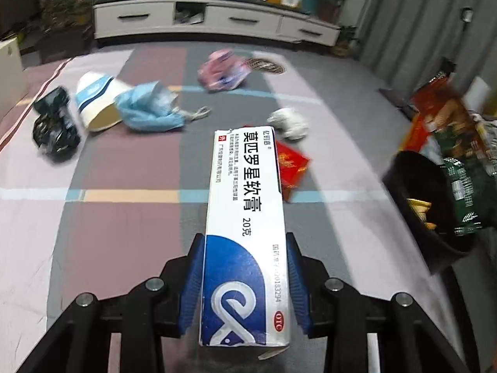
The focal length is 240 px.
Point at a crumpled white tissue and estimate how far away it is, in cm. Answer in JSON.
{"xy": [290, 122], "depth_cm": 30.6}
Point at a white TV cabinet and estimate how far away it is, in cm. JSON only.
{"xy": [214, 20], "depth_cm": 151.7}
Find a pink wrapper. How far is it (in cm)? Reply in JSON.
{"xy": [221, 71], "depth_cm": 35.2}
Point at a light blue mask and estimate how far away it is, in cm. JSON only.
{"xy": [147, 108], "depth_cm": 26.3}
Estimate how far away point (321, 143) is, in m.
0.331
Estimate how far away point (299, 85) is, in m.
0.448
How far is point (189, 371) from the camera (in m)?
0.131
